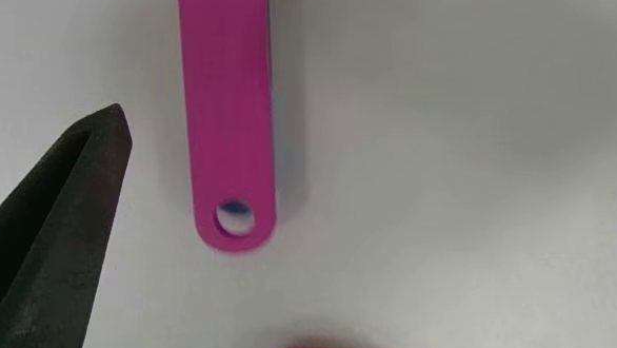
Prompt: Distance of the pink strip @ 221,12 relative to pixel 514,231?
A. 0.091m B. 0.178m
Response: A. 0.091m

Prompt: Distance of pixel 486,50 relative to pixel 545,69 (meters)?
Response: 0.015m

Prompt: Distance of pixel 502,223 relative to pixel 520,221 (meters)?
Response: 0.005m

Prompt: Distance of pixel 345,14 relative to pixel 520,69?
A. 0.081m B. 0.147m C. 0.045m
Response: C. 0.045m

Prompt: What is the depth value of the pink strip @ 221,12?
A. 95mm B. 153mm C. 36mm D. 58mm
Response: B. 153mm

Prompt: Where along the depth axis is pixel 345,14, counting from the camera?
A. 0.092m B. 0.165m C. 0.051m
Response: B. 0.165m

